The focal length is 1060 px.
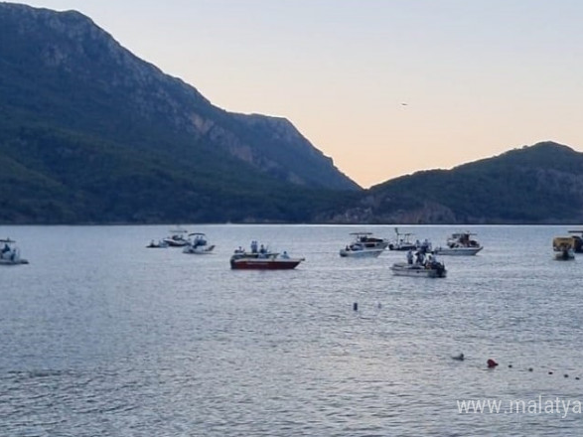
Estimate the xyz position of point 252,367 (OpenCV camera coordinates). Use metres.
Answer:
(-1.88, 7.25, 51.55)

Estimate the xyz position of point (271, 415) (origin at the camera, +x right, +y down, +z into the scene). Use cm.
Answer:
(-77, 762, 4109)

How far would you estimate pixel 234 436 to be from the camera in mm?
38113

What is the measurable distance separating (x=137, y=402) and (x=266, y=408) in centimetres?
542

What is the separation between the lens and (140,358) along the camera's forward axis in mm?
54797

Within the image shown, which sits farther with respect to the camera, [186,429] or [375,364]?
[375,364]

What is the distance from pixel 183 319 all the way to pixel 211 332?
826cm

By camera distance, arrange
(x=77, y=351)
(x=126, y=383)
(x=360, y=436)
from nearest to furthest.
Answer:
(x=360, y=436)
(x=126, y=383)
(x=77, y=351)

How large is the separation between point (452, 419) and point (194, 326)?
31.2m

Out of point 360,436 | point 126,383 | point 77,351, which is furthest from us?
point 77,351

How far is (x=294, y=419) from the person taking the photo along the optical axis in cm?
4041

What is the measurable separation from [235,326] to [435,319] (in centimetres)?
1448

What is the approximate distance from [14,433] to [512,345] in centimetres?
3141

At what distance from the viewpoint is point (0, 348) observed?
5756cm

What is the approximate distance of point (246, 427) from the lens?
39.3m

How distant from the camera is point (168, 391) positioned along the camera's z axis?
45.7 meters

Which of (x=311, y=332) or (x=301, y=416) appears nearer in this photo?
(x=301, y=416)

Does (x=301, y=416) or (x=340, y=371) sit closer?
(x=301, y=416)

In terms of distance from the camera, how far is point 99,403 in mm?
43078

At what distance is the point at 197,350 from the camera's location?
57.6 m

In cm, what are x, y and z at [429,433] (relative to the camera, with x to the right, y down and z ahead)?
(498, 775, 3837)

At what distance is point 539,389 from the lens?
152ft

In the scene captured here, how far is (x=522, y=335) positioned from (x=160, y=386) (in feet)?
88.5
